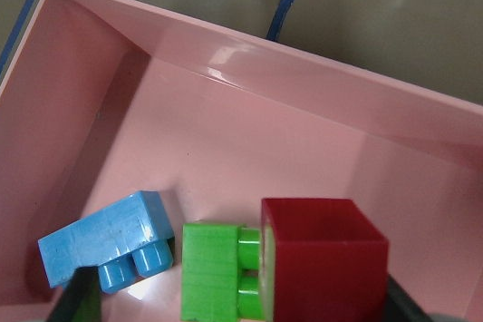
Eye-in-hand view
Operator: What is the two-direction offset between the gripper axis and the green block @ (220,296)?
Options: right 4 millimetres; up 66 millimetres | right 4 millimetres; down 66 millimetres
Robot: right 4 millimetres; down 66 millimetres
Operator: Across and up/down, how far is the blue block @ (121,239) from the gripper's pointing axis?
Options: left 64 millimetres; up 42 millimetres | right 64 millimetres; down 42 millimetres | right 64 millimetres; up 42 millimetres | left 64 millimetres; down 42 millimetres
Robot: left 64 millimetres; down 42 millimetres
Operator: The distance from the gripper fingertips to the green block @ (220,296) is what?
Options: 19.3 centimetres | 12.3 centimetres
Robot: 12.3 centimetres
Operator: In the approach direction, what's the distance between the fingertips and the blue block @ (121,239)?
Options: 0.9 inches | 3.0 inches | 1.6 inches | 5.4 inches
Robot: 5.4 inches
